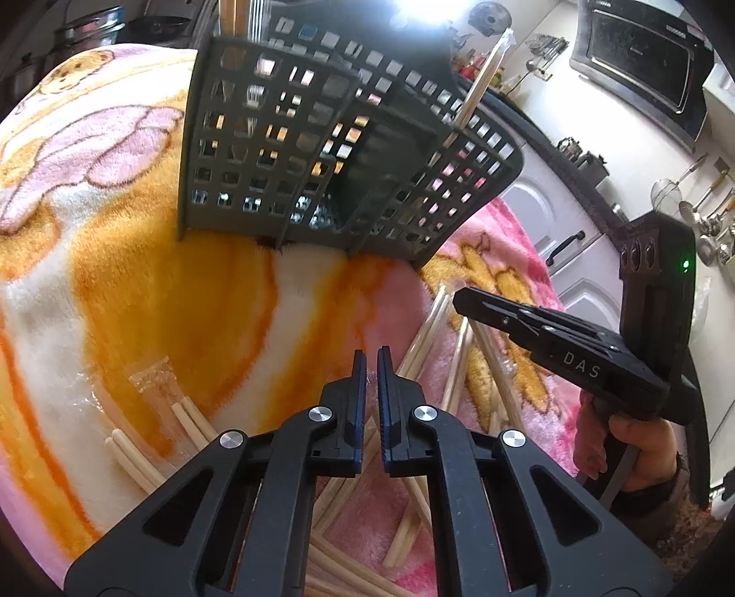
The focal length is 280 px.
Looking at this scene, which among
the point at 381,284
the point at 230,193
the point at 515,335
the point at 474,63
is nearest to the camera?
the point at 230,193

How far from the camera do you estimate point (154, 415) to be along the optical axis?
81 millimetres

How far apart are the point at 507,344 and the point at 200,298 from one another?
0.235 m

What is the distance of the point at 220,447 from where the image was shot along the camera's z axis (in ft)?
0.197

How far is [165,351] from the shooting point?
0.097 meters

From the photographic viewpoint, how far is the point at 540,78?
1.110 meters

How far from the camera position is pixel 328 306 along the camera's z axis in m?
0.154

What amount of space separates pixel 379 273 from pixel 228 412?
5.02 inches

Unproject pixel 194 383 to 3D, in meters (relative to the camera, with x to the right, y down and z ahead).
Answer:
(-0.071, 0.037, 0.097)

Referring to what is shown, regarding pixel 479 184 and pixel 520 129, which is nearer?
pixel 479 184

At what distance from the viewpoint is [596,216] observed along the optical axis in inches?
17.96

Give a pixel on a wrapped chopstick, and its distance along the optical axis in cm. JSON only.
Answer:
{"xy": [483, 77], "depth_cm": 15.1}

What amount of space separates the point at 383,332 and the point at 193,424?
113mm

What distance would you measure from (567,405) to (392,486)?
23.8 centimetres

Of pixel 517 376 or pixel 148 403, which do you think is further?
pixel 517 376

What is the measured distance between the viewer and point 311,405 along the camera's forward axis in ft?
0.392

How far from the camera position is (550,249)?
576 millimetres

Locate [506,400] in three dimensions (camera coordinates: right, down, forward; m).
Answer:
(0.100, 0.077, 0.175)

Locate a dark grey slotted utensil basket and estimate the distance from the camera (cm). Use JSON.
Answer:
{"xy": [321, 152], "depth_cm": 11.4}
